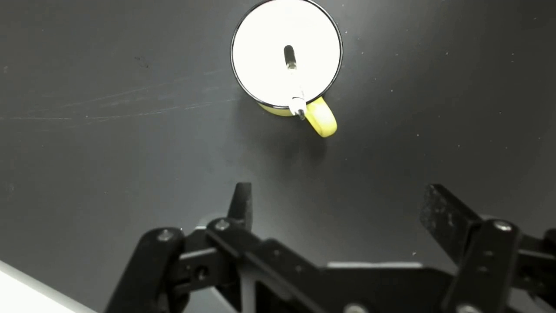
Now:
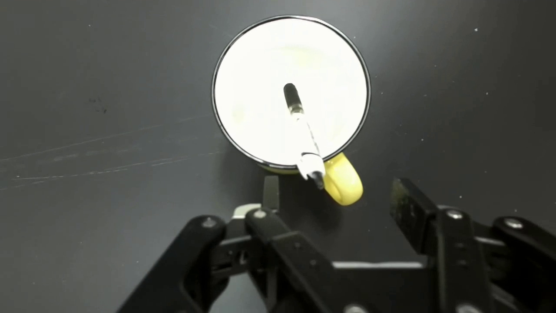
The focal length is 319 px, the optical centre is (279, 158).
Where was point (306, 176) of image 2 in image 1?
[294, 113]
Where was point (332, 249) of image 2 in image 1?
[319, 172]
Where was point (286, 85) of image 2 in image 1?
[285, 46]
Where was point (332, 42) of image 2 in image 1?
[317, 17]
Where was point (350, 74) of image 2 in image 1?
[329, 41]
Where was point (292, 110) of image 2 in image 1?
[288, 66]
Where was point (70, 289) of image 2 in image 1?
[131, 197]
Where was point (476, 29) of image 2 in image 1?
out of view
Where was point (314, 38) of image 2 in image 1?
[304, 13]
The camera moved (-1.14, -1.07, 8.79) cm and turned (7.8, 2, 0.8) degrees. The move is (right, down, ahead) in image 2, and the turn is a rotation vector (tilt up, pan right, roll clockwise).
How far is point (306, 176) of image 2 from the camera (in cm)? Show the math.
Match in image 1: (294, 113)
Lens distortion: small
Corrected for the turn = (294, 113) rotated by (-7.8, -2, -0.8) degrees = (282, 157)
Disparity in x = 282 - 306 = -24 px
Pixels from centre = 282 - 279 = 3 px
Depth = (focal length · move right - pixels from centre · move ahead) / disparity = (319 · (-1.14) - 3 · 8.79) / (-24) = (-363.66 - 26.37) / (-24) = -390.03 / (-24) = 16.3 cm
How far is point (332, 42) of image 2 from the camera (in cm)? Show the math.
Match in image 1: (317, 17)
Lens distortion: small
Corrected for the turn = (317, 17) rotated by (-7.8, -2, -0.8) degrees = (303, 66)
Disparity in x = 303 - 332 = -29 px
Pixels from centre = 303 - 279 = 24 px
Depth = (focal length · move right - pixels from centre · move ahead) / disparity = (319 · (-1.14) - 24 · 8.79) / (-29) = (-363.66 - 210.96) / (-29) = -574.62 / (-29) = 19.8 cm
